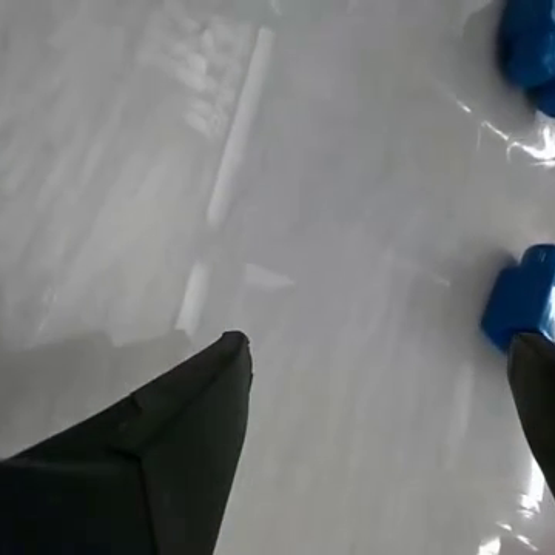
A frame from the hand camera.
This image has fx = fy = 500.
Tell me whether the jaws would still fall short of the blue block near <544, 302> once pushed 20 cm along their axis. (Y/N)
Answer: N.
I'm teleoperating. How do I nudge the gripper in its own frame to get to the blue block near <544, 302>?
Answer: Right 3.6 in, then down 1.6 in, then forward 4.9 in.
